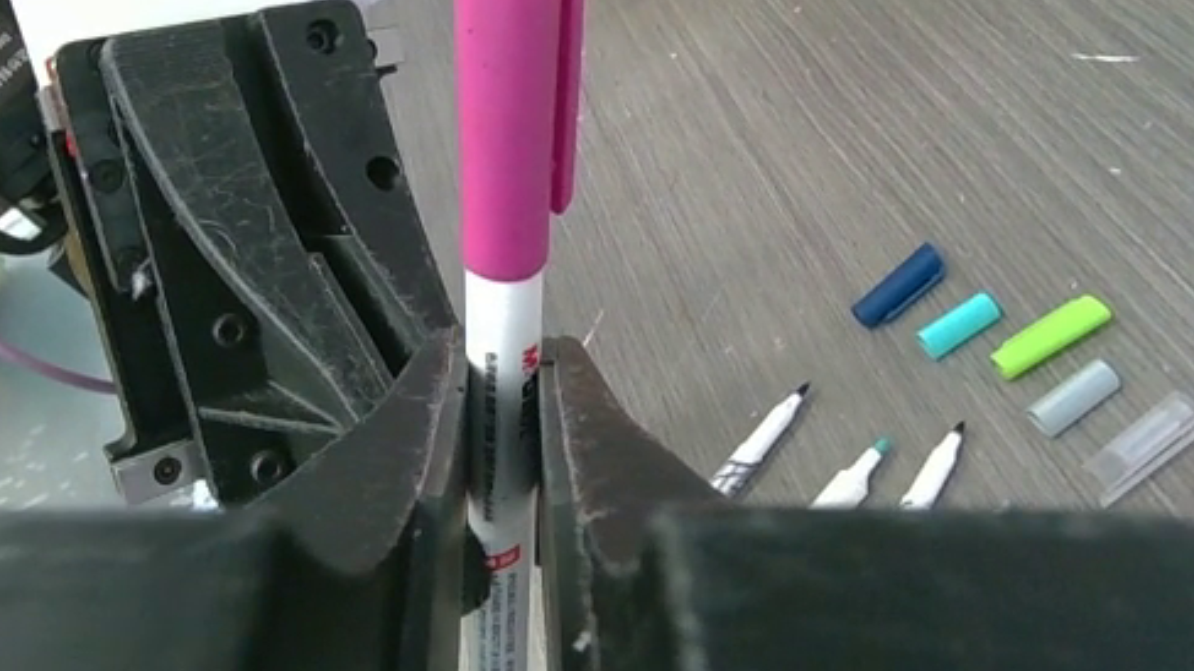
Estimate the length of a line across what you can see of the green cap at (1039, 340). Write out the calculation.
Real size ~ 4.2 cm
Endpoints: (999, 366), (1101, 303)
Apparent size = sqrt((1101 - 999)**2 + (366 - 303)**2) = 120 px
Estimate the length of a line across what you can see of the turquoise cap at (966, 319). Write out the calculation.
Real size ~ 3.2 cm
Endpoints: (922, 348), (994, 302)
Apparent size = sqrt((994 - 922)**2 + (348 - 302)**2) = 85 px
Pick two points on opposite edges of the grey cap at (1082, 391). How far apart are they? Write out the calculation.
Real size ~ 3.2 cm
Endpoints: (1038, 424), (1113, 370)
Apparent size = sqrt((1113 - 1038)**2 + (424 - 370)**2) = 92 px
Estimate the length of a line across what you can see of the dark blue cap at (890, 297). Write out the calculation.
Real size ~ 4.1 cm
Endpoints: (862, 322), (940, 255)
Apparent size = sqrt((940 - 862)**2 + (322 - 255)**2) = 103 px
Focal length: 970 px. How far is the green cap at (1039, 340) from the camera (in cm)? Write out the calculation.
Distance from the camera = focal length * real size / apparent size = 970 * 4.2 / 120 = 34.0 cm
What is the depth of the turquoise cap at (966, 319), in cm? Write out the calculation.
Distance from the camera = focal length * real size / apparent size = 970 * 3.2 / 85 = 36.5 cm
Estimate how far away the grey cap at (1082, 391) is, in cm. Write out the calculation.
Distance from the camera = focal length * real size / apparent size = 970 * 3.2 / 92 = 33.7 cm
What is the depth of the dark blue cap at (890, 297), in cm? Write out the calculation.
Distance from the camera = focal length * real size / apparent size = 970 * 4.1 / 103 = 38.6 cm
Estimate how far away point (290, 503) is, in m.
0.081
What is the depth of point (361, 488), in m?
0.085
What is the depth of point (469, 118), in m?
0.109
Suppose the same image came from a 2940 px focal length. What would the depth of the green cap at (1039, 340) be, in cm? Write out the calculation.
Distance from the camera = focal length * real size / apparent size = 2940 * 4.2 / 120 = 102.9 cm
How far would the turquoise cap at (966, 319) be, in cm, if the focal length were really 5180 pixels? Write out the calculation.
Distance from the camera = focal length * real size / apparent size = 5180 * 3.2 / 85 = 195.0 cm
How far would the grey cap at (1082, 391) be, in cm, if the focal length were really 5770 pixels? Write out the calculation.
Distance from the camera = focal length * real size / apparent size = 5770 * 3.2 / 92 = 200.7 cm
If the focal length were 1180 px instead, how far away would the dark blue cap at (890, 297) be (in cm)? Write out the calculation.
Distance from the camera = focal length * real size / apparent size = 1180 * 4.1 / 103 = 47.0 cm
